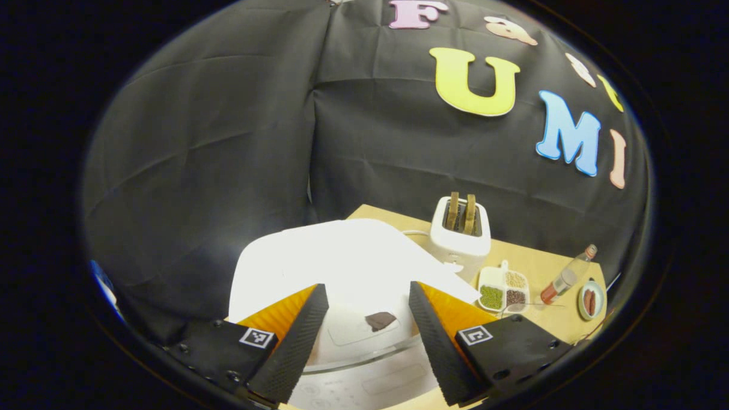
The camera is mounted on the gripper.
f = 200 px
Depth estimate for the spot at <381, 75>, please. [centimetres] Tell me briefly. The estimated depth of the spot at <381, 75> from the camera is 59.5 centimetres.
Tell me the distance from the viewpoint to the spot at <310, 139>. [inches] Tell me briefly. The estimated depth of the spot at <310, 139> from the camera is 31.4 inches.
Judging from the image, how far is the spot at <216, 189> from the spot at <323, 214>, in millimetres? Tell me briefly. Going straight from the spot at <216, 189> to the spot at <323, 214> covers 588 millimetres.
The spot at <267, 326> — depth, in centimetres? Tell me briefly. The camera is separated from the spot at <267, 326> by 7.6 centimetres.
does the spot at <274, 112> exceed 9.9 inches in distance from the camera Yes.
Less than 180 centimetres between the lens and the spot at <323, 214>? Yes.
